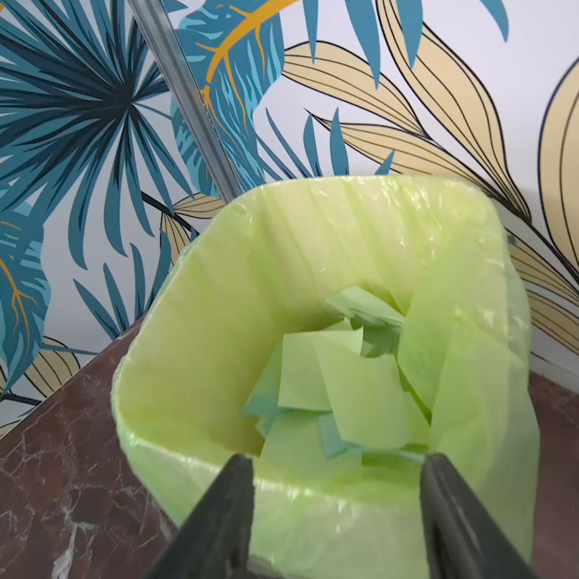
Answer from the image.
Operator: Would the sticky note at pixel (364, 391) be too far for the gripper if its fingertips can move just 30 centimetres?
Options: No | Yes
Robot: No
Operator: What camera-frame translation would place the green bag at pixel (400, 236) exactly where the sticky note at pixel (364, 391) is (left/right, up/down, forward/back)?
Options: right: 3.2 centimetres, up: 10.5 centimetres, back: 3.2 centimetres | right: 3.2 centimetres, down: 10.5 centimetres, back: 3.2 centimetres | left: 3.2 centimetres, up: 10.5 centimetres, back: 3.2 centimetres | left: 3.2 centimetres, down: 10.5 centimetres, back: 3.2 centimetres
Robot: left: 3.2 centimetres, down: 10.5 centimetres, back: 3.2 centimetres
